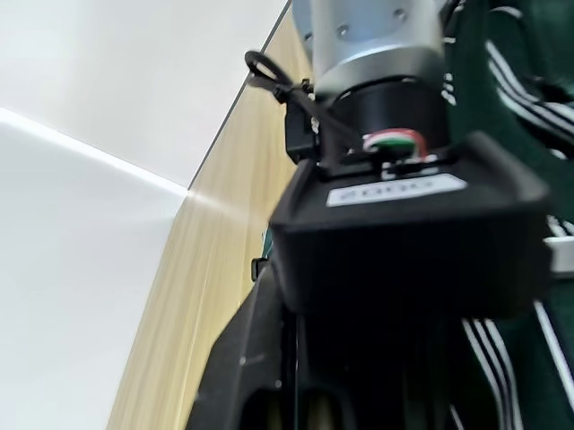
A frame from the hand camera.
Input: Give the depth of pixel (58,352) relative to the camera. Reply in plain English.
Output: Around 0.557 m.
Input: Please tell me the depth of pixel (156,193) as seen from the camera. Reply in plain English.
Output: 0.891 m from the camera.
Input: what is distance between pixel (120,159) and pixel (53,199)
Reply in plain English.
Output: approx 0.238 m
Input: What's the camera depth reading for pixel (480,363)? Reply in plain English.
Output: It's roughly 0.104 m from the lens.
